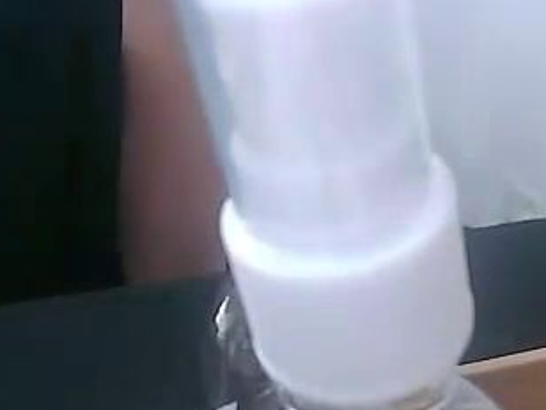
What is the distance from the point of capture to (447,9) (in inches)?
68.09

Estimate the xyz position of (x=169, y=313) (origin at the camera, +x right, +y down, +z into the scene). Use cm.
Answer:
(-4.7, 4.9, 36.7)

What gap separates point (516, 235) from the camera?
16.35 inches

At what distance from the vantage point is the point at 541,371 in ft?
0.60

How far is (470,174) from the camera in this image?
1788mm

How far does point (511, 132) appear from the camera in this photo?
164.7 cm

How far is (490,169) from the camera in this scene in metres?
1.74

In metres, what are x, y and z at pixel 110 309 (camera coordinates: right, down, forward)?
(-0.075, 0.049, 0.377)

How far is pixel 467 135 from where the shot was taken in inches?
70.32

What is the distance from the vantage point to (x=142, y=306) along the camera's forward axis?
1.241 feet

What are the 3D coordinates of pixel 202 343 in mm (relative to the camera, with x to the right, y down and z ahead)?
(-30, 58, 338)

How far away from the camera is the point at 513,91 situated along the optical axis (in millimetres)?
1615
